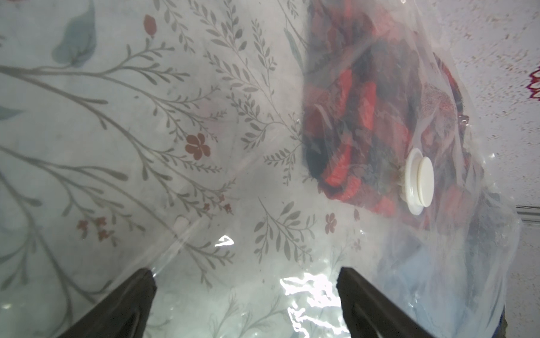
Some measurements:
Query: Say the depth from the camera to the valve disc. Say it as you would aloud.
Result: One hundred seventy-four millimetres.
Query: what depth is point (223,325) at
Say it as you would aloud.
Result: One hundred twelve millimetres.
